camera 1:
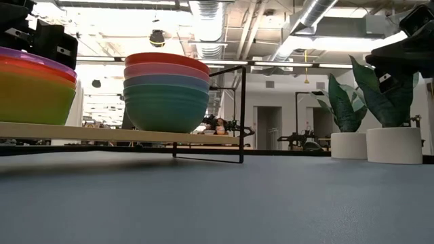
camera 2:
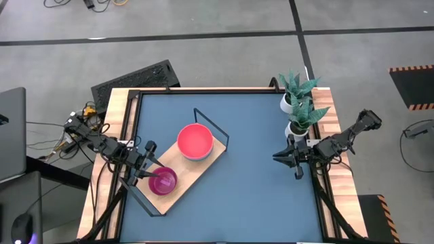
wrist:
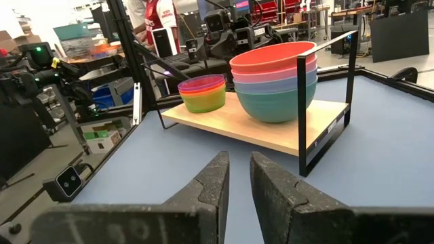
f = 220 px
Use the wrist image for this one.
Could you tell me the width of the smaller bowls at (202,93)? 10.7 cm.
